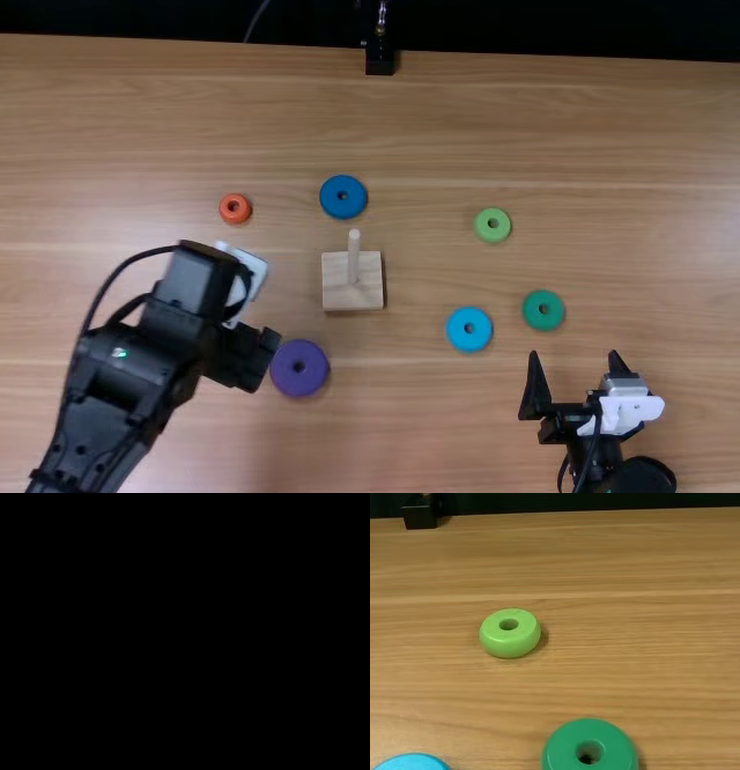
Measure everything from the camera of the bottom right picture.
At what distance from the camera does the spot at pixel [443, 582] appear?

45.0 centimeters.

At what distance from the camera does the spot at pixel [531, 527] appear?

55.8 centimeters.

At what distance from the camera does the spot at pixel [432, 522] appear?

56.8 centimeters.

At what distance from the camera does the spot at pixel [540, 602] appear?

40.9 centimeters.

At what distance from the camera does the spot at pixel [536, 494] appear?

68.5 centimeters.

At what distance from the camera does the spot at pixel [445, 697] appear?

31.3 centimeters.

